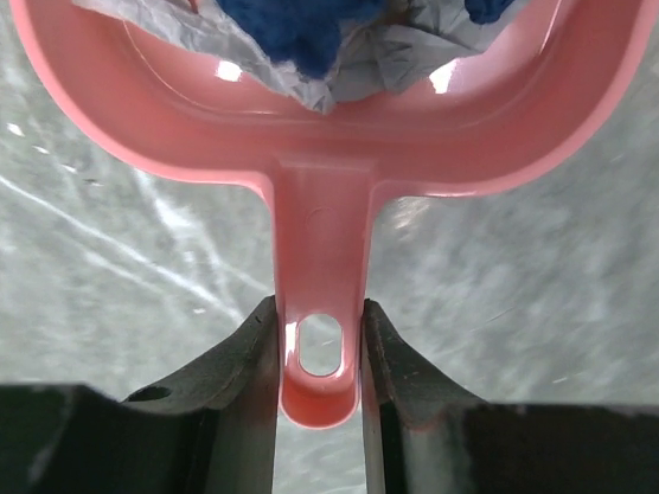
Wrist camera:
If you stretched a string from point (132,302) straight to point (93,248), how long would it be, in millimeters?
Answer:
About 30 millimeters.
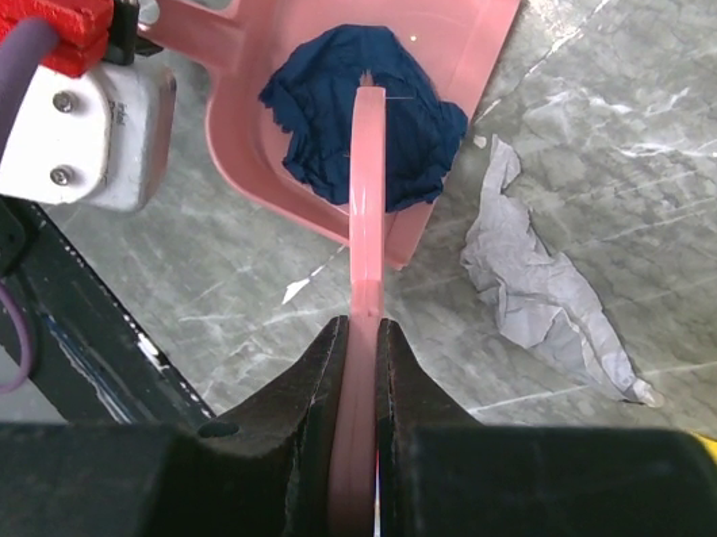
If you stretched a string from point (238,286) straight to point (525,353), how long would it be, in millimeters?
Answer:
About 178 millimeters.
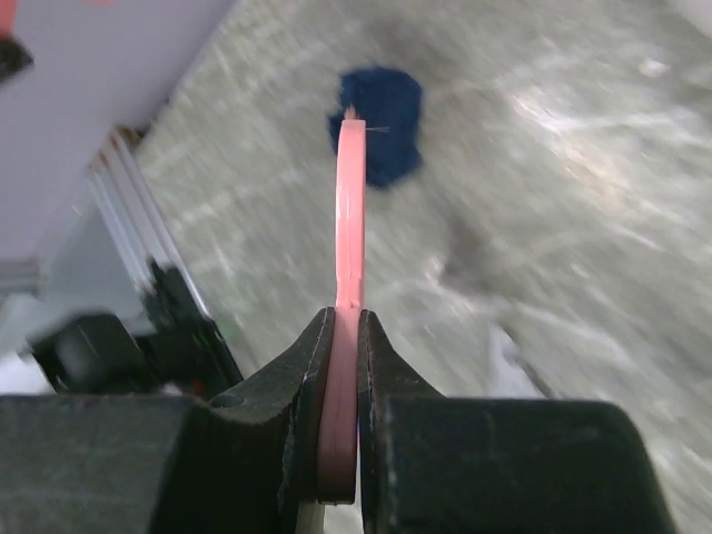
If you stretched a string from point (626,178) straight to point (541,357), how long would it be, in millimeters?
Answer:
About 133 millimeters.
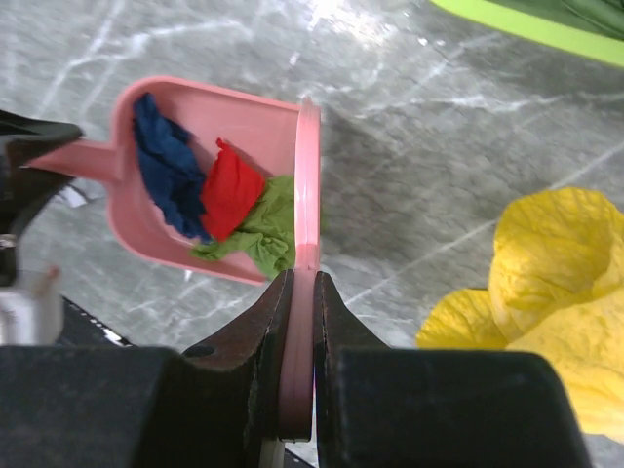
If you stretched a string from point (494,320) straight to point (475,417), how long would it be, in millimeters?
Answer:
About 269 millimeters.
